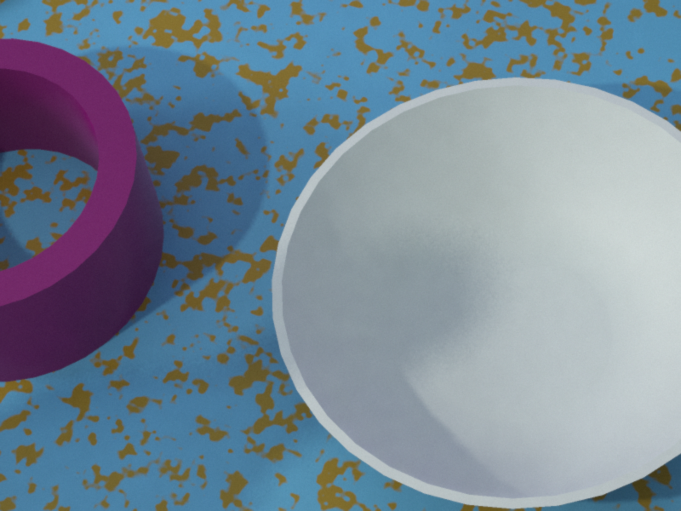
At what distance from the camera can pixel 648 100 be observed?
64.3 centimetres

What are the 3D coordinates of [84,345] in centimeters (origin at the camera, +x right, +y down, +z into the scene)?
(-8.1, 2.8, 61.0)

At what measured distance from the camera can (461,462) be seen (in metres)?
0.574

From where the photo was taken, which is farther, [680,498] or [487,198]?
[487,198]

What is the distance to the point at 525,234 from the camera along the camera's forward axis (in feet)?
2.026

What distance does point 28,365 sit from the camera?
607 mm

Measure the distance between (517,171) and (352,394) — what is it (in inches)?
3.70

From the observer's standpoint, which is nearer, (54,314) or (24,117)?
(54,314)

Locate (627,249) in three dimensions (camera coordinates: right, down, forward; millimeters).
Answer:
(90, -2, 606)

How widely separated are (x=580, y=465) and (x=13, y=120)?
8.74 inches

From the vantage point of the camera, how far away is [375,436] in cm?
56.9

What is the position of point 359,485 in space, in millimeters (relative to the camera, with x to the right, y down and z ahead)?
(6, 70, 585)

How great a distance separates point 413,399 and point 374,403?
0.61 inches

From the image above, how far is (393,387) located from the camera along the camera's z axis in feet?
1.945

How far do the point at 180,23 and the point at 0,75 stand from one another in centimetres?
8.3

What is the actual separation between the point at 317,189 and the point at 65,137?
10.1 centimetres

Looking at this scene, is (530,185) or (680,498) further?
(530,185)

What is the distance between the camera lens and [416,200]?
615 mm

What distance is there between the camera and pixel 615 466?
55.7 cm

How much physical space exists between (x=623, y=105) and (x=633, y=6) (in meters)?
0.079

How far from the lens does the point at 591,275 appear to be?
60.8 cm
